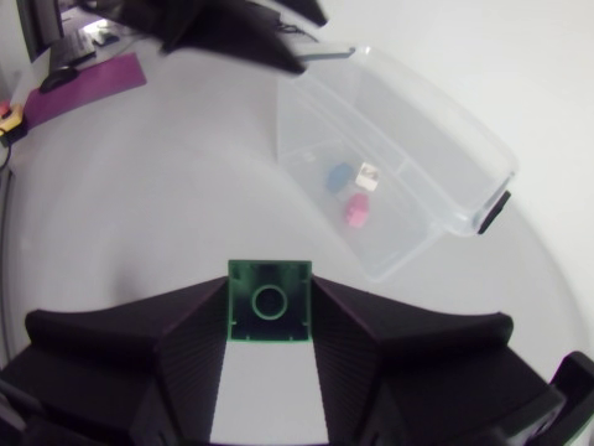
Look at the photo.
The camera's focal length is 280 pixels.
Would you say the spot at pixel column 258, row 205 is behind the spot at pixel column 292, row 100, depth-wise, from the camera's view?
A) Yes
B) No
=> A
Does the spot at pixel column 459, row 266 appear closer to the camera than the spot at pixel column 47, row 244 in this picture?
A) Yes
B) No
=> B
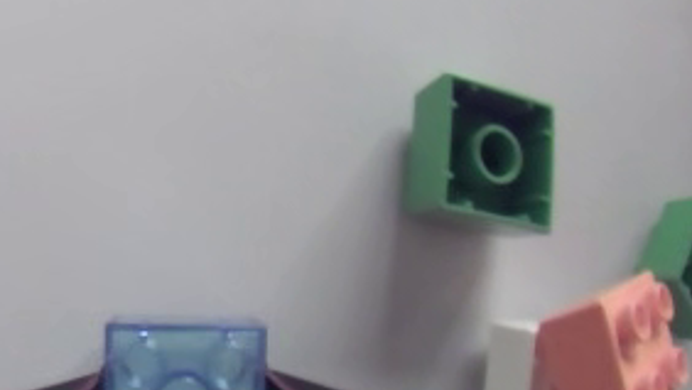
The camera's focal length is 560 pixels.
Would you say the orange brick located at column 612, row 356 is behind the spot at pixel column 560, row 141, depth-wise, from the camera's view?
A) Yes
B) No
=> B
Does the spot at pixel column 30, row 52 appear closer to the camera than the spot at pixel column 565, row 87 in this picture?
A) No
B) Yes
=> B
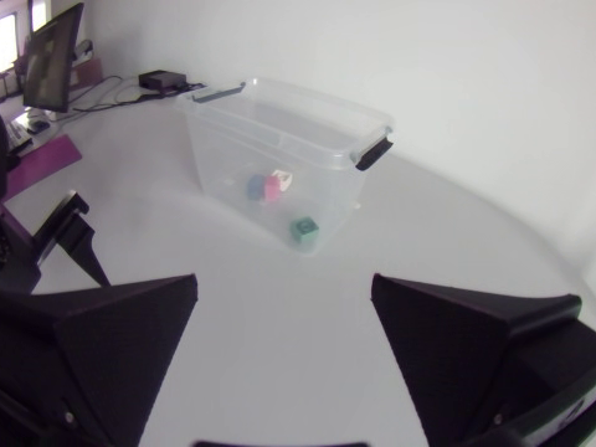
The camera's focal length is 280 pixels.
Would you say the spot at pixel column 121, row 46 is behind the dark green brick located at column 304, row 232, depth-wise, from the camera's view?
A) No
B) Yes
=> B
Does the pink-and-blue brick located at column 270, row 186 appear closer to the camera than the spot at pixel column 279, row 87 in this picture?
A) Yes
B) No
=> A
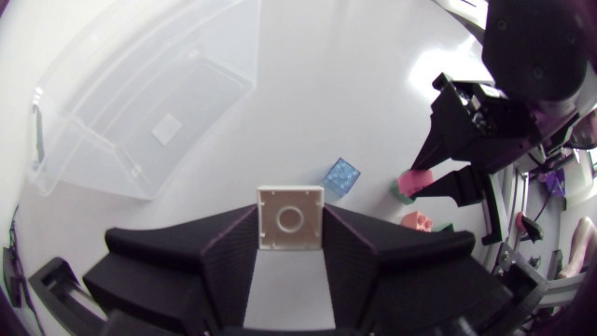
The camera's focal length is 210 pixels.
Would you say the small pink duplo brick located at column 413, row 179 is behind the spot at pixel column 452, row 65, depth-wise, from the camera's view?
A) No
B) Yes
=> A
Does the spot at pixel column 456, row 150 appear closer to the camera than the white square duplo brick located at column 291, row 217 in this picture?
A) No
B) Yes
=> A
